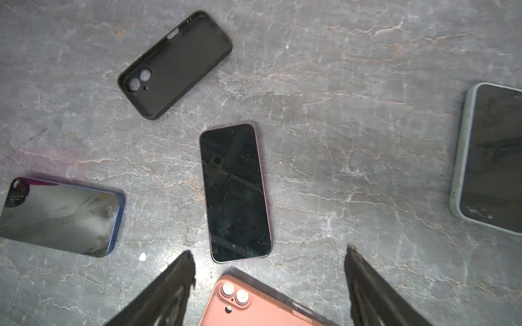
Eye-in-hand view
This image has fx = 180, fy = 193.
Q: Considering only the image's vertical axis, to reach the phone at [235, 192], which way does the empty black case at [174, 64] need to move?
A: down
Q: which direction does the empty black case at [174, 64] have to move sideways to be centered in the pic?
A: right
